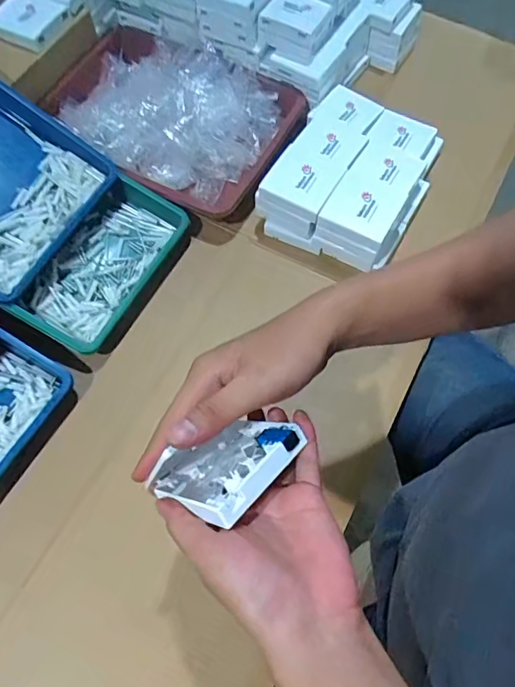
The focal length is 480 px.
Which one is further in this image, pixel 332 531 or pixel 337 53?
pixel 337 53

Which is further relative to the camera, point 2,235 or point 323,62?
point 323,62

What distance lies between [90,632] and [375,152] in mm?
675

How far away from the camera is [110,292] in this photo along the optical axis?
0.625 meters

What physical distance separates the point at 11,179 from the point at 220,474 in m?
0.495

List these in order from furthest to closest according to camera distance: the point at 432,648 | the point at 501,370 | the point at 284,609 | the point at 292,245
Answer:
the point at 292,245 → the point at 501,370 → the point at 432,648 → the point at 284,609

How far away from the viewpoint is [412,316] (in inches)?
13.82

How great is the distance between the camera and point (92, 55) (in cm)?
72.4

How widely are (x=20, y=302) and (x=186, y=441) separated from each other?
413mm

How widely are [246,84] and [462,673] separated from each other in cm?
72.5

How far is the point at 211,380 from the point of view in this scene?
322 mm

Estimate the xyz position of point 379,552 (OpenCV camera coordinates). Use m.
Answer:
(0.113, 0.193, 0.448)

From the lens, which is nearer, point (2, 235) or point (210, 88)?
point (2, 235)

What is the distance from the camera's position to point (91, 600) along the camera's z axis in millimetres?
540

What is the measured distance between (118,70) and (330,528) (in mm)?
734

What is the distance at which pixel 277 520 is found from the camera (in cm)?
32.3

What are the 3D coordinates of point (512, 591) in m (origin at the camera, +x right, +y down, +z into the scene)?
(0.129, 0.125, 0.245)

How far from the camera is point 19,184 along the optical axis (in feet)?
2.011

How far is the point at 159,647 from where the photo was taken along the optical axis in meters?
0.520

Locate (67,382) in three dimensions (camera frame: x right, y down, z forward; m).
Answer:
(-0.223, 0.046, 0.567)

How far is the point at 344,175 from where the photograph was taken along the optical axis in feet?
2.030

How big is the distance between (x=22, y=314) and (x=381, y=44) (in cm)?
66.0

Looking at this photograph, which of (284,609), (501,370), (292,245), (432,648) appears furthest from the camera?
(292,245)
